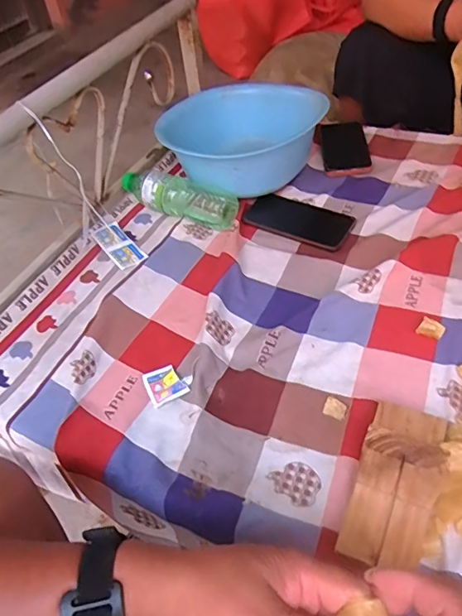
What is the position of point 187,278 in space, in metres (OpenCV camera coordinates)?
(-0.063, -0.042, 0.690)

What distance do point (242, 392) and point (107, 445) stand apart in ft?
0.523

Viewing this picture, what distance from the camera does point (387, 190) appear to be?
2.527 feet

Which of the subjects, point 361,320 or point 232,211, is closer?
point 361,320

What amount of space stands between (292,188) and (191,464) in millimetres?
489

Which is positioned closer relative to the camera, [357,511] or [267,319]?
[357,511]

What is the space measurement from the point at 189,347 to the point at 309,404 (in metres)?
0.167

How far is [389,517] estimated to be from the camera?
16.31 inches

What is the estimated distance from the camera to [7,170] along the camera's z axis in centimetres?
65.2

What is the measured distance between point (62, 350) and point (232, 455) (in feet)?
0.878

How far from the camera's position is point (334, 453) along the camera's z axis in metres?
0.494

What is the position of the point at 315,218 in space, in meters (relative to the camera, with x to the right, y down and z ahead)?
(0.195, -0.205, 1.105)

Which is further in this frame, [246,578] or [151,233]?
[151,233]

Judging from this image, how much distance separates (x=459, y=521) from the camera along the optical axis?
0.432 metres

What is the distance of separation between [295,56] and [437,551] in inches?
53.34

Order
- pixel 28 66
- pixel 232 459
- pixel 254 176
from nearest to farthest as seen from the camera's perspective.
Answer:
1. pixel 232 459
2. pixel 254 176
3. pixel 28 66

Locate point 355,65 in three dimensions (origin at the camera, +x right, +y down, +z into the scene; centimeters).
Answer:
(25.4, -49.3, 97.7)

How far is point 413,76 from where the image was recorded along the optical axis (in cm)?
97.9

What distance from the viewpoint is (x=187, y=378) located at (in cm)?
56.9

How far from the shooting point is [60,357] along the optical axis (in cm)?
61.3

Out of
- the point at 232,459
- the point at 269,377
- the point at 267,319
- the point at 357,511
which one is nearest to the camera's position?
the point at 357,511

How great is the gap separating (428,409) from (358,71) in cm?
75.7

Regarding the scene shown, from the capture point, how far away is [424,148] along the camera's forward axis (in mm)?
840
